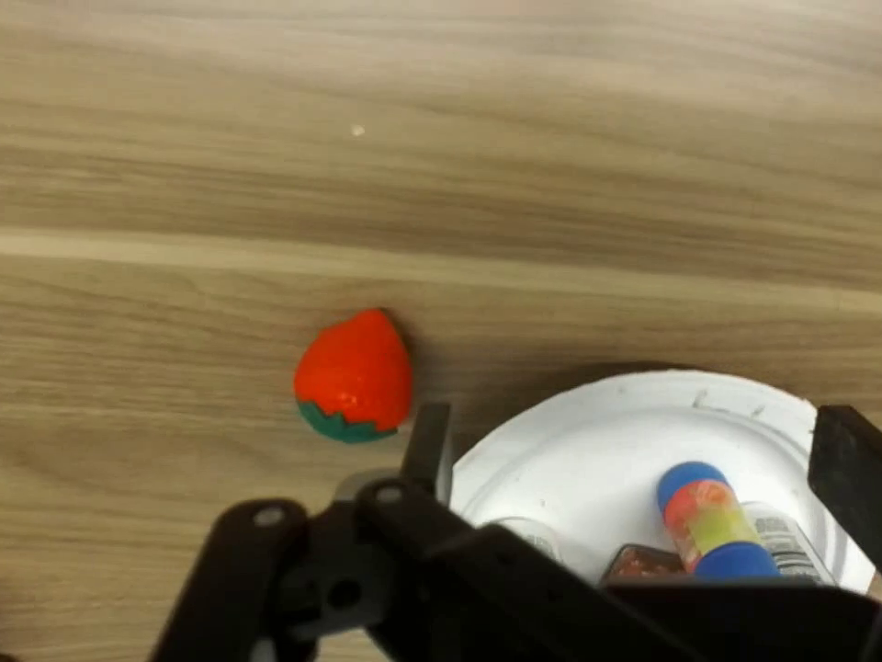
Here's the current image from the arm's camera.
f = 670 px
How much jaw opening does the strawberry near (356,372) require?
4.3 cm
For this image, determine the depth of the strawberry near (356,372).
23.6 cm
